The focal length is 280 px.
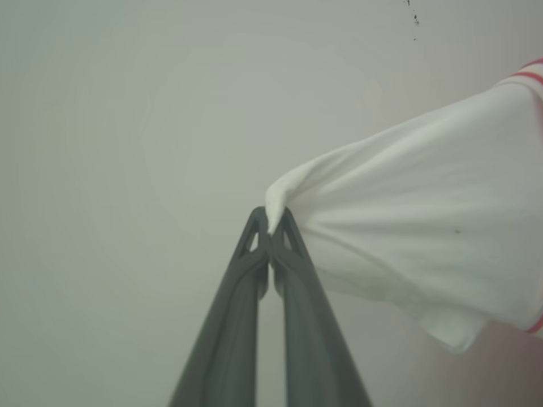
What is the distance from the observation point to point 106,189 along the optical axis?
0.37 m

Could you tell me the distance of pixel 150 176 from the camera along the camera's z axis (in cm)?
37.9

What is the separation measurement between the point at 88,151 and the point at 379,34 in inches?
15.02

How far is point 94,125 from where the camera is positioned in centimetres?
36.8

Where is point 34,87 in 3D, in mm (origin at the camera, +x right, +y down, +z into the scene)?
(-312, -153, 353)

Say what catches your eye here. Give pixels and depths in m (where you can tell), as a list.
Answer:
- pale backdrop (89,169): 0.371 m
- white sleeve (429,215)

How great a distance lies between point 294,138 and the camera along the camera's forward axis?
0.29m

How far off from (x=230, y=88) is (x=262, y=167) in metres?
0.11

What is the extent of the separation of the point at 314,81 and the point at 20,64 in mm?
384

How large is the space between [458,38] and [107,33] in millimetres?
410

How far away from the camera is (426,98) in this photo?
26.2 centimetres

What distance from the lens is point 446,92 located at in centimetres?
25.8

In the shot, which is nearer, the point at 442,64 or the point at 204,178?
the point at 442,64

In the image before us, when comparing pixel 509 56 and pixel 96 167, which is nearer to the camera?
pixel 509 56

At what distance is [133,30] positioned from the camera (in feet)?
1.14

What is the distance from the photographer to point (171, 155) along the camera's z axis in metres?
0.37

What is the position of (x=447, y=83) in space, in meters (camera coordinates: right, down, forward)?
(0.173, -0.118, 0.257)

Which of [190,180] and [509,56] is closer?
[509,56]
